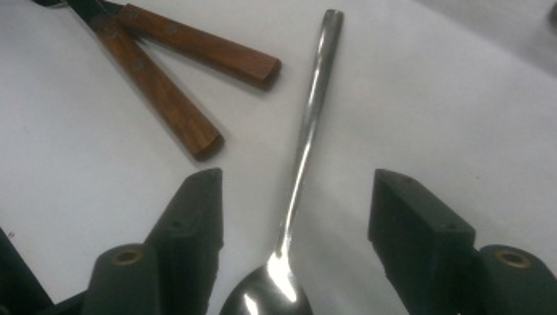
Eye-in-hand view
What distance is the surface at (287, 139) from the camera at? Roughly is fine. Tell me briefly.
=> The z-distance from the camera to the surface at (287, 139) is 16 cm.
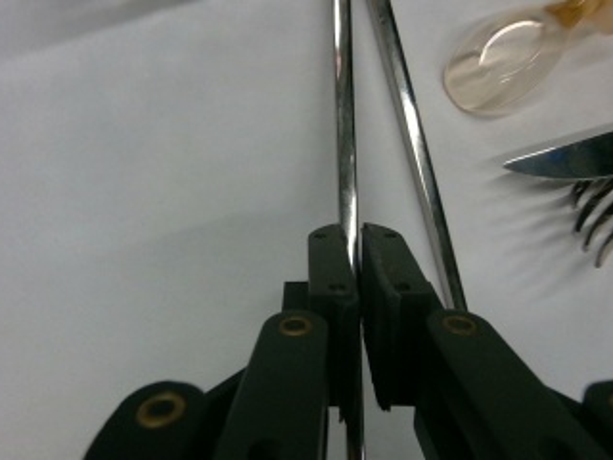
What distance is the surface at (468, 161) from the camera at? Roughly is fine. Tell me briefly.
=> The z-distance from the camera to the surface at (468, 161) is 13 cm.
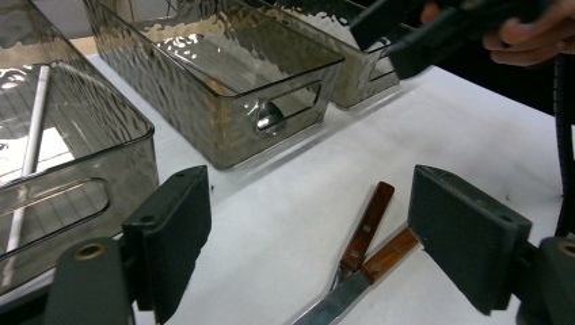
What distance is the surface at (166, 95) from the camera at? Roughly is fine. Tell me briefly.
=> The z-distance from the camera to the surface at (166, 95) is 27 cm.
